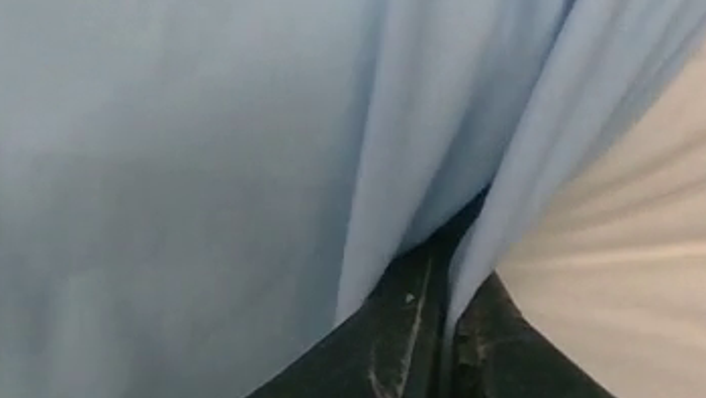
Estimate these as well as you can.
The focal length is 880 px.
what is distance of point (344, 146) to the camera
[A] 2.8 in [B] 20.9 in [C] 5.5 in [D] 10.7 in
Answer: [C] 5.5 in
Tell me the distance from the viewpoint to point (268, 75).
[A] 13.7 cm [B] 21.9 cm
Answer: [A] 13.7 cm
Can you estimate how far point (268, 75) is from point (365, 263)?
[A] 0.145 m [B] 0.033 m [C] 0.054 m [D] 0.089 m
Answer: [B] 0.033 m
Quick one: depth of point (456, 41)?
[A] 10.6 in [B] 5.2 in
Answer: [B] 5.2 in
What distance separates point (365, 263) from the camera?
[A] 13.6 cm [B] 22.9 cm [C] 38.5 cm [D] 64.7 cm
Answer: [A] 13.6 cm
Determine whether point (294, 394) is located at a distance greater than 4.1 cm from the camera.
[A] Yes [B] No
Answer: [A] Yes
